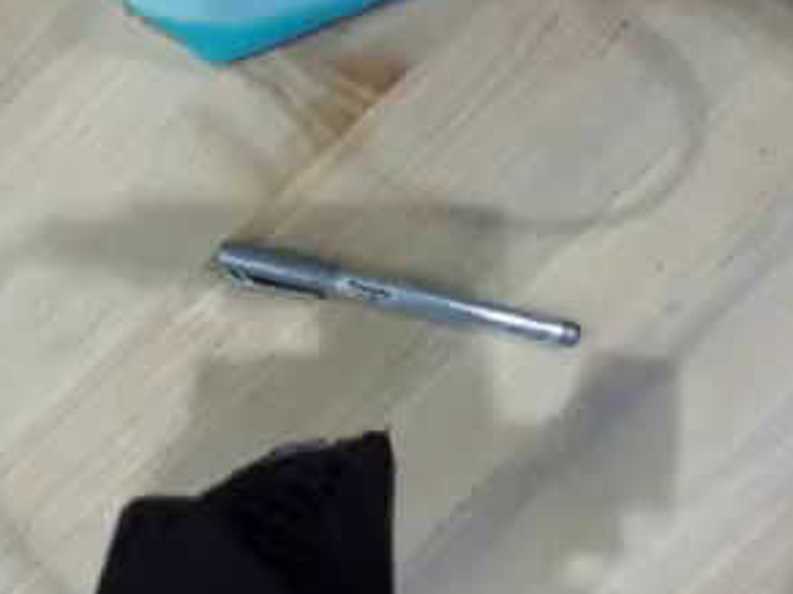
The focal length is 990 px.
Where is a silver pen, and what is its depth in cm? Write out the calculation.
Position in the image: (399, 295)
Opposite edges: (214, 256), (580, 328)
Apparent size = √((580 − 214)² + (328 − 256)²) = 373 px
Actual size ≈ 14.3 cm
Depth = focal length × actual size / apparent size = 990 × 14.3 / 373 = 38.0 cm
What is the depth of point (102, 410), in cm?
37.7
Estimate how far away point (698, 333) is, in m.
0.40
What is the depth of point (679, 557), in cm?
40.8
